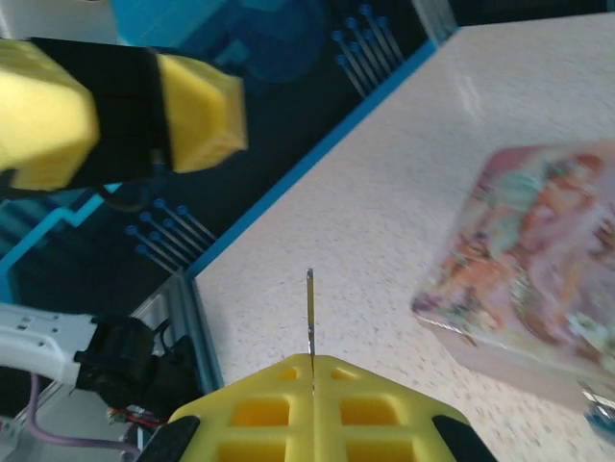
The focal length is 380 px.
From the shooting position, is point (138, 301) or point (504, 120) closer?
point (504, 120)

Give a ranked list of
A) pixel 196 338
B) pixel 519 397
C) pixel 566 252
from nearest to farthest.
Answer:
pixel 566 252 → pixel 519 397 → pixel 196 338

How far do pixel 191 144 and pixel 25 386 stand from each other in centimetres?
80.7

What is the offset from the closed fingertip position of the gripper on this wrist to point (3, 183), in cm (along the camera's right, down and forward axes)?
(-11.1, -5.3, 4.0)

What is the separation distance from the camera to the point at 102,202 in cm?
67.3

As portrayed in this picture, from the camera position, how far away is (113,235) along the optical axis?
0.702 m

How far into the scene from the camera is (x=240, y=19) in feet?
2.128

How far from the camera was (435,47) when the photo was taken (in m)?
0.773

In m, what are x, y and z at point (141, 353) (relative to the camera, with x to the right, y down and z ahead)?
(-0.195, 0.138, 0.435)

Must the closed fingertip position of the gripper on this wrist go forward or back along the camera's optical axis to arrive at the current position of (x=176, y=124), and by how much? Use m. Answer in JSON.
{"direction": "forward", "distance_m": 0.090}

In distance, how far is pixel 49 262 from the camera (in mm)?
674

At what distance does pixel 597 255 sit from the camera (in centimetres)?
22.8

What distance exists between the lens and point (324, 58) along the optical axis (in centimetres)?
72.8

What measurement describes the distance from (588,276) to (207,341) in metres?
0.480

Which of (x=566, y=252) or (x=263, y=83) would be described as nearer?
(x=566, y=252)

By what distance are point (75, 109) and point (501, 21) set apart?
30.48 inches

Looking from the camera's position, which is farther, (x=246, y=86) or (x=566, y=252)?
(x=246, y=86)

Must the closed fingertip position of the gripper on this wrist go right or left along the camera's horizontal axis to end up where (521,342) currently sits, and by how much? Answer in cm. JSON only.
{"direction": "right", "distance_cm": 12.5}

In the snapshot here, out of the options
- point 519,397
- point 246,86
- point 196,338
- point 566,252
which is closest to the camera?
point 566,252

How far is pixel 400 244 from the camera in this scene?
1.484 ft

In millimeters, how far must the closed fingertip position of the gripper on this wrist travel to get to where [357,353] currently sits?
313

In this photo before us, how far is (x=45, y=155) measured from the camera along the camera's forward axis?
12.1 cm

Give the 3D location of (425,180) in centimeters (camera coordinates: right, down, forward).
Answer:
(15.5, -7.2, 50.0)

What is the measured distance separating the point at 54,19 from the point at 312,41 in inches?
23.92

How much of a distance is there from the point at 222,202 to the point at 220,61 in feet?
0.862

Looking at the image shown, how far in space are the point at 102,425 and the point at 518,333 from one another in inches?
24.34

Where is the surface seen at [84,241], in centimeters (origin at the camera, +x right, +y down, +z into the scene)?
(-41.3, 1.1, 68.5)
